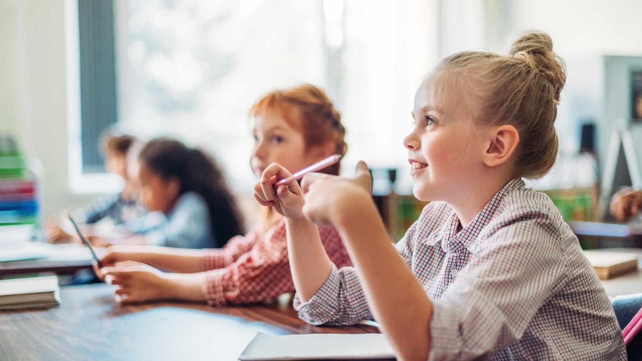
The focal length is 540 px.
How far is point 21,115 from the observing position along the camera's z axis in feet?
12.1

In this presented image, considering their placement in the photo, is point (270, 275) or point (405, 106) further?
point (405, 106)

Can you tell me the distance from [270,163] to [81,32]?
322cm

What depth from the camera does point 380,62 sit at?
4.61 metres

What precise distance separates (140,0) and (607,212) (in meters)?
3.54

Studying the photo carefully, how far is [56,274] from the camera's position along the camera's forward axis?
167 cm

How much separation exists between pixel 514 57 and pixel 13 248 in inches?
73.1

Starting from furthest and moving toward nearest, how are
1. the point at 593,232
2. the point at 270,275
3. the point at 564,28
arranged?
the point at 564,28, the point at 593,232, the point at 270,275

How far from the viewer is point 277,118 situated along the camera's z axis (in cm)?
136

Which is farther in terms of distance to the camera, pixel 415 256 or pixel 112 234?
pixel 112 234

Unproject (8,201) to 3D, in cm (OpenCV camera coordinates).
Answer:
(-150, 10, 258)

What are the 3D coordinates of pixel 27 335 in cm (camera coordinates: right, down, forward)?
(-54, 28, 99)

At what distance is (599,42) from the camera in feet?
12.2

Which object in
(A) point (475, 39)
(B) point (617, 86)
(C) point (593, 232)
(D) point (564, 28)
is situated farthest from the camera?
(A) point (475, 39)

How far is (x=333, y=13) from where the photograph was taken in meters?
4.50

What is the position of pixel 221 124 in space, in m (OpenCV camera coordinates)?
(-0.81, -0.46, 4.39)

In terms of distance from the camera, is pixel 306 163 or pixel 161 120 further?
pixel 161 120

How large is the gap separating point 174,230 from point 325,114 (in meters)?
1.11

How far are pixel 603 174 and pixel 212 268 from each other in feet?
8.88

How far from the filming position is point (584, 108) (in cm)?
338

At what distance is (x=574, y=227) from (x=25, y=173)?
2.71m

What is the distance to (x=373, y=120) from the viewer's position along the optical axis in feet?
15.2

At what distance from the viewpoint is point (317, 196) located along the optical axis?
675mm
